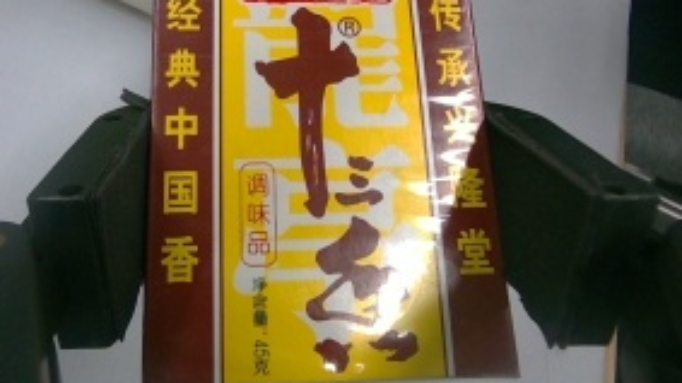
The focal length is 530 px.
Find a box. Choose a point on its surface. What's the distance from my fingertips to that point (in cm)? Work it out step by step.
Where the fingertips would meet: at (304, 148), depth ≈ 10.8 cm
Box: at (326, 283), depth ≈ 7.6 cm
Forward = object depth - fingertip depth = 7.6 - 10.8 = -3.2 cm
Right of the fingertips ≈ 0.2 cm
Down from the fingertips ≈ 2.1 cm
Distance = √(forward² + right² + down²) = √((-3.2)² + 0.2² + 2.1²) = 3.8 cm
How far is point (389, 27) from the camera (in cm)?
8.8
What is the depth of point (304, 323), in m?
0.075
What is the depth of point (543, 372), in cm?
17.5
